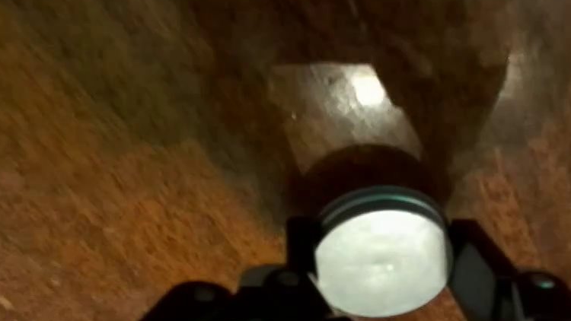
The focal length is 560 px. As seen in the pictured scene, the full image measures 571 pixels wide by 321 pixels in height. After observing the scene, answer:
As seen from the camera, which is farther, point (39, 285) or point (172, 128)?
point (39, 285)

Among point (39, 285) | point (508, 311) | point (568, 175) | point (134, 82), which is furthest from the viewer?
point (39, 285)

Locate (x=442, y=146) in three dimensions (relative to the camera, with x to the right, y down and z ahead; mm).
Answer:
(45, -4, 161)

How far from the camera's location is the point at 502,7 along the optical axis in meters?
0.139

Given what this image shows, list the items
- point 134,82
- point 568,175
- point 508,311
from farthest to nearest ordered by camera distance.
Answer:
point 568,175, point 134,82, point 508,311

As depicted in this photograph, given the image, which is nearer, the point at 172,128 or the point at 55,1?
the point at 55,1

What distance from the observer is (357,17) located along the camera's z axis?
0.139m

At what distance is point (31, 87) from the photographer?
0.482 ft

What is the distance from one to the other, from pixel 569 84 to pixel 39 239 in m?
0.163

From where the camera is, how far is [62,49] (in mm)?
141

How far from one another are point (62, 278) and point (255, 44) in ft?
0.355

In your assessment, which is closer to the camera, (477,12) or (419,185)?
(477,12)

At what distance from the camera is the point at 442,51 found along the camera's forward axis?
0.475ft

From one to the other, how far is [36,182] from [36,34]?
47 millimetres

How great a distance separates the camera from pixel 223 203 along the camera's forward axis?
6.72 inches

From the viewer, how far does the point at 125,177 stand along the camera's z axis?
0.538 feet

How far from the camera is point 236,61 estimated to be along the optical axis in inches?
5.68

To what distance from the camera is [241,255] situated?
18.3cm

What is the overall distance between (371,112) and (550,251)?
8.4 cm

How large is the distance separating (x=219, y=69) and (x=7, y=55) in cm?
5.3

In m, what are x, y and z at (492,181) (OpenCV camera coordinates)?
(0.062, 0.006, 0.169)

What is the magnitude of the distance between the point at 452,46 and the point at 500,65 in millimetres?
15

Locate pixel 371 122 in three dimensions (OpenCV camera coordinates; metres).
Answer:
(0.024, -0.010, 0.156)
